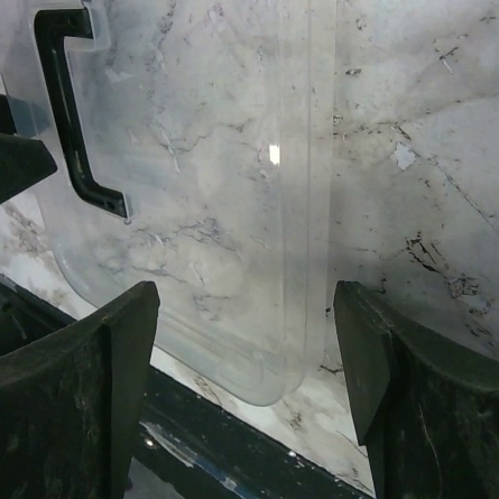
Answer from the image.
How far do I shift left or right to line up with the lid? In centimeters, please. Tell me briefly. -> 2.9 centimeters left.
how much distance between gripper fingers and the black handle
In centimeters, please. Tell me briefly. -> About 12.2 centimeters straight-line.
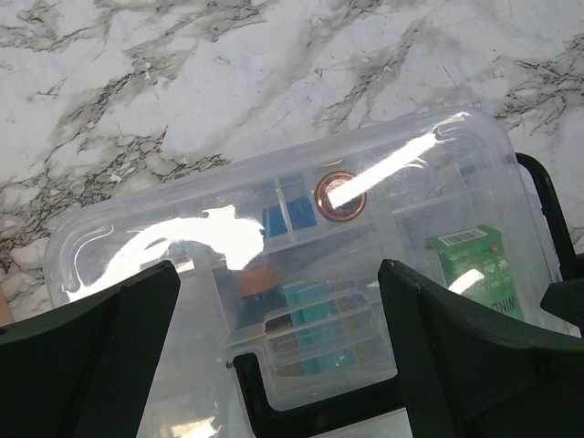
How far do I shift left or right to line up with the green carton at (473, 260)? In centimeters, please. Tell me briefly. -> 8.8 centimeters right.
how much distance between gripper fingers and the black handle at (378, 399)
In centimeters, please. Tell me briefly. -> About 7.1 centimeters straight-line.
